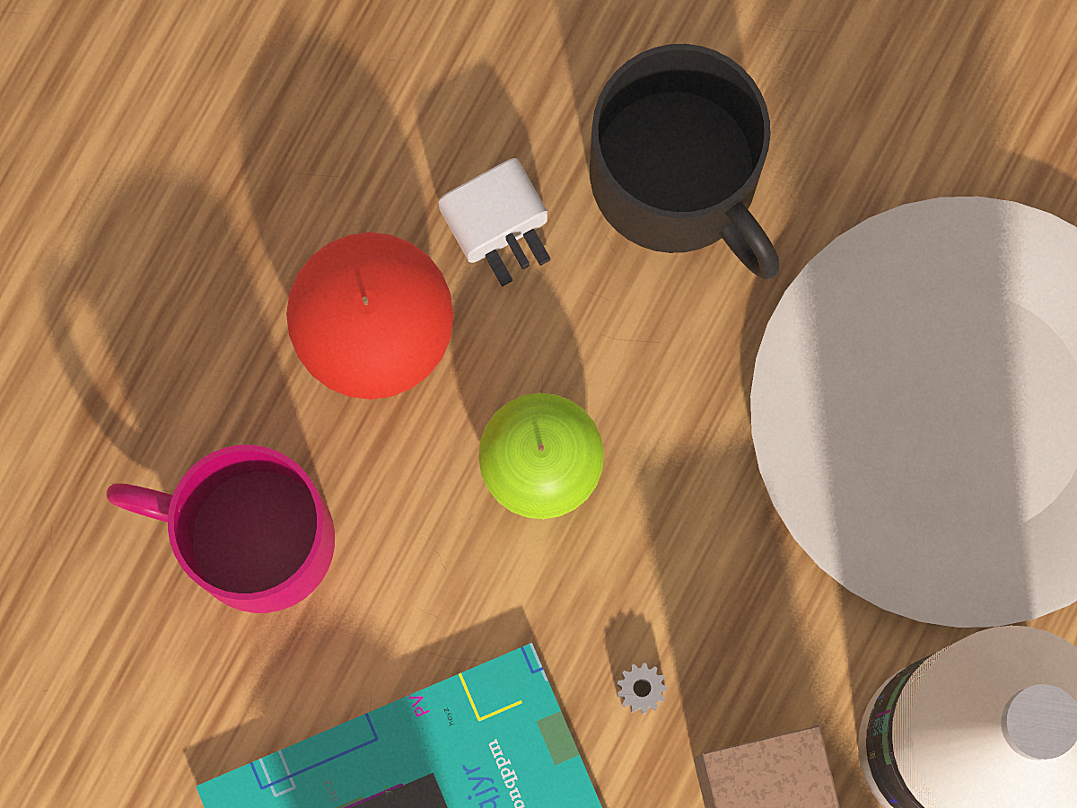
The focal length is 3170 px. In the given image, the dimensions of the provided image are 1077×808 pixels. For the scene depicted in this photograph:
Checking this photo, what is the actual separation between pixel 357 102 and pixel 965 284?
1.060 ft

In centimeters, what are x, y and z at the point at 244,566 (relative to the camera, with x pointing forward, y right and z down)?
(158.7, -14.7, 8.2)

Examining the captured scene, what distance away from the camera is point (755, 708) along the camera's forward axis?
1581mm

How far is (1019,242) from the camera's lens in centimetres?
160.0

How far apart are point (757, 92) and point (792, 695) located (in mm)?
301

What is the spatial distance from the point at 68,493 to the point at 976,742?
0.52 meters

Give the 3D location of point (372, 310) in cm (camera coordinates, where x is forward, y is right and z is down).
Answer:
(153.2, -8.0, -4.5)

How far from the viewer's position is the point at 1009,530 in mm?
1589

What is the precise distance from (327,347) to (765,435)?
225 millimetres

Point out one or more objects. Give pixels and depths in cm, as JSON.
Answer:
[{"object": "charger", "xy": [496, 216], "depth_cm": 158.2}, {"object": "bottle", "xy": [977, 725], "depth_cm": 130.6}]

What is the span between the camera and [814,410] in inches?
62.68

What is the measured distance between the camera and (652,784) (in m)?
1.58

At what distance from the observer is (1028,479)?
1592 mm

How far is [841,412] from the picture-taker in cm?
159.7

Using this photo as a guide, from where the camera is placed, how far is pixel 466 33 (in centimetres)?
162.9
